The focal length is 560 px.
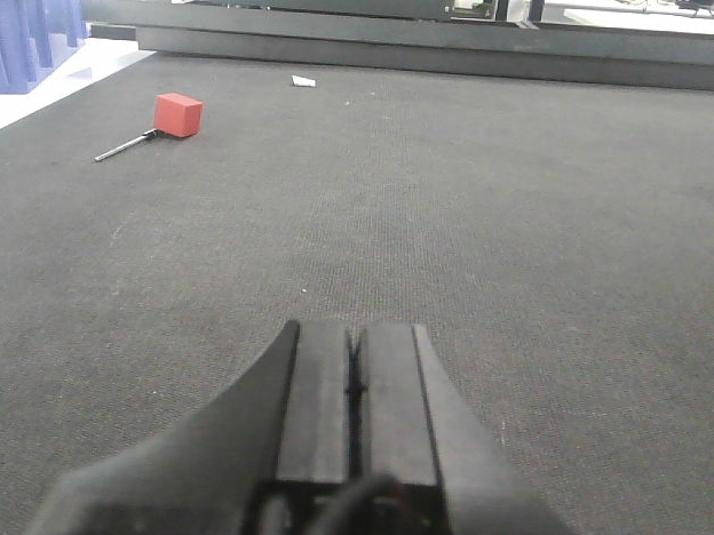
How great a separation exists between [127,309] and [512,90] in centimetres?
76.0

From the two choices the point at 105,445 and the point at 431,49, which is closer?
the point at 105,445

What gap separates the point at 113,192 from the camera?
473 mm

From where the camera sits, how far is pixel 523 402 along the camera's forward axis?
291mm

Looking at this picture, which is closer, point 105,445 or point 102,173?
point 105,445

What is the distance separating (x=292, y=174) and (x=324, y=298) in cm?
21.5

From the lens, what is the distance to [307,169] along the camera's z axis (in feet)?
1.800

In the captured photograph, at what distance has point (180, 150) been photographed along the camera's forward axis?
1.859 feet

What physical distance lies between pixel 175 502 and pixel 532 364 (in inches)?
11.16

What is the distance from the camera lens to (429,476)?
3.13 inches

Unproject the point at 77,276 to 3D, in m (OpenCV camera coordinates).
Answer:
(-0.179, 0.005, 0.361)

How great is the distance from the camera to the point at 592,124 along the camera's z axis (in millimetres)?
760

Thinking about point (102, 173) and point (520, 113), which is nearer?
point (102, 173)

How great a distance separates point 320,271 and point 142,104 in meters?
0.447

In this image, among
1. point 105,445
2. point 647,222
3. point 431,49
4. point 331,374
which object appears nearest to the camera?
point 331,374

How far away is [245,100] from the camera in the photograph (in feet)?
2.512

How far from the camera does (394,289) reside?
0.371 m

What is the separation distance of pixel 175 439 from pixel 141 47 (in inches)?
45.17

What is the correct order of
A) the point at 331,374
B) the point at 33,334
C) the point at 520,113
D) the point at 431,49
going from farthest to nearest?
the point at 431,49, the point at 520,113, the point at 33,334, the point at 331,374

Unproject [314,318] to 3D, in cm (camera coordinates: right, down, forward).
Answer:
(-2.7, 3.2, 36.0)

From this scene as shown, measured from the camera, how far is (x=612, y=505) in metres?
0.240

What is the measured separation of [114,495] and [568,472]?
0.233m

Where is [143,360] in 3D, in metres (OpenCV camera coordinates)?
(-0.110, 0.048, 0.294)
